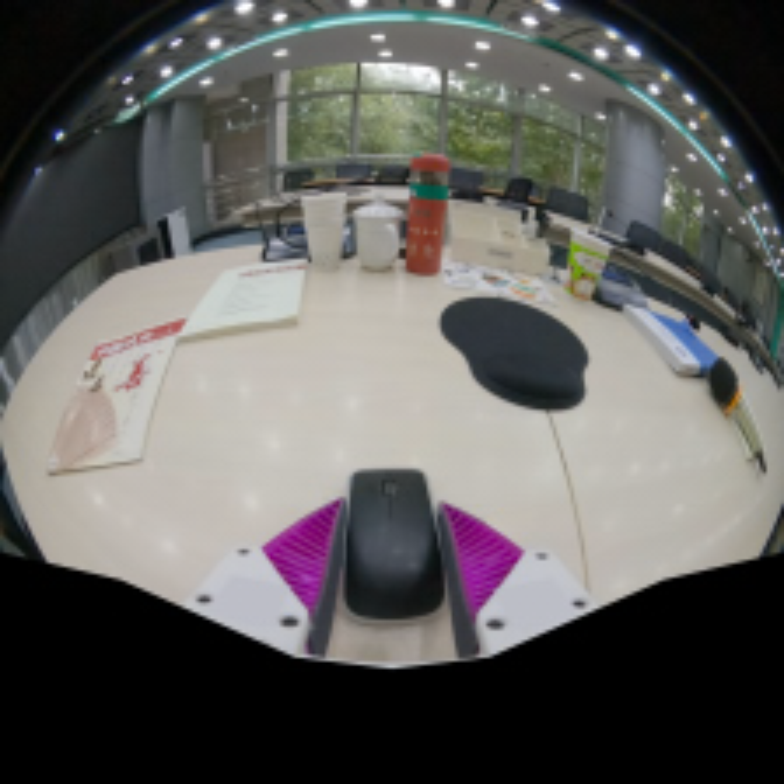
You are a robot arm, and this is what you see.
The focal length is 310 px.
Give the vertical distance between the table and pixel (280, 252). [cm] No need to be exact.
2 centimeters

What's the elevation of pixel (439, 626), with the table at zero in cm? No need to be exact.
0 centimeters

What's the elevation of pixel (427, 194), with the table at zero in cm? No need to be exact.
15 centimeters

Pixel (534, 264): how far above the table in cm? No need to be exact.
3 centimeters

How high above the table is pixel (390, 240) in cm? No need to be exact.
7 centimeters

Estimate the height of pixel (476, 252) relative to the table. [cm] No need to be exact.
3 centimeters

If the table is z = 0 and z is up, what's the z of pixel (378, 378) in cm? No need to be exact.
0 centimeters

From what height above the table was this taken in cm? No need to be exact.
20 centimeters

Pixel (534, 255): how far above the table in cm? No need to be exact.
5 centimeters

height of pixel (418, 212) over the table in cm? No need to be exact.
12 centimeters

